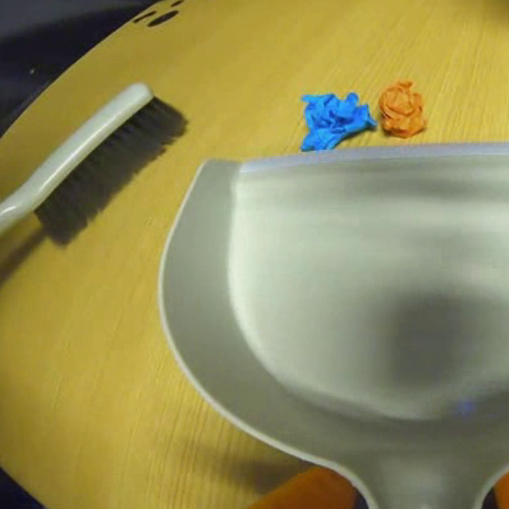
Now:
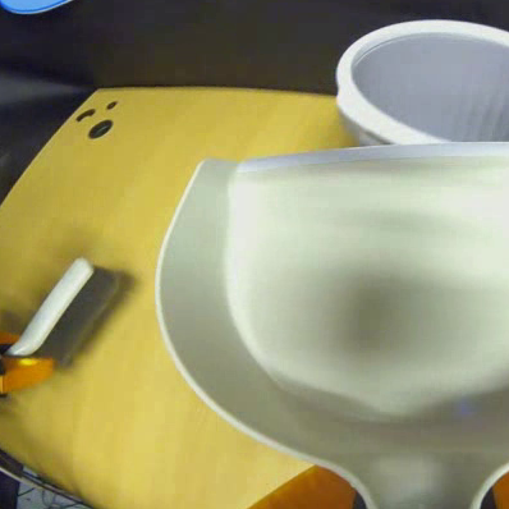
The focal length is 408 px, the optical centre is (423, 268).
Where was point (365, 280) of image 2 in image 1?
moved
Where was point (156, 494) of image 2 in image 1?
[190, 506]
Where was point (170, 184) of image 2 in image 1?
[265, 32]
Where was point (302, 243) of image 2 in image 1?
moved
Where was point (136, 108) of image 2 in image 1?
[202, 4]
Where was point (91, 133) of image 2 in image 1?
[153, 27]
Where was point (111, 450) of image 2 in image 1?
[106, 410]
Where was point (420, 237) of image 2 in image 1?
moved
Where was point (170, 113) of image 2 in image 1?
out of view
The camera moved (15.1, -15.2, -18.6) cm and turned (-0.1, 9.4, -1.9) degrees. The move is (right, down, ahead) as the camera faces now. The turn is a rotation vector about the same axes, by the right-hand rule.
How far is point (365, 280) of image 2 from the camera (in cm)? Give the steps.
Same point in image 1: it moved, so can't triangulate
Estimated depth ≈ 17.6 cm
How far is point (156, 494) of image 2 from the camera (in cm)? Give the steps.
Same point in image 1: (190, 506)
Lens distortion: too large to triangulate
Estimated depth ≈ 30.4 cm
